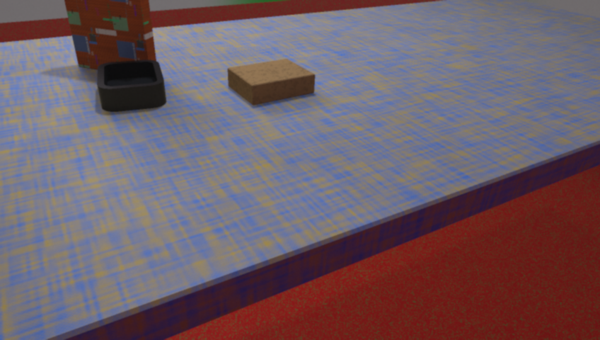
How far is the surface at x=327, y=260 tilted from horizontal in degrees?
90

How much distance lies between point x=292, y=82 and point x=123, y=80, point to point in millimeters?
173

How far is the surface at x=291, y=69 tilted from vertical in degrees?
90

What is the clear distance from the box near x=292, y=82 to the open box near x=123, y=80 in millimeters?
65

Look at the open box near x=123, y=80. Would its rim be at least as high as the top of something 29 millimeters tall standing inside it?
No.

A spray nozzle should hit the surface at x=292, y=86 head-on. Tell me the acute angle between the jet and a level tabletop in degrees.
0

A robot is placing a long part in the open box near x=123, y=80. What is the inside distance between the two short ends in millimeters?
63

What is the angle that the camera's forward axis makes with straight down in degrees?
59

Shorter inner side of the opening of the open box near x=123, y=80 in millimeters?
46

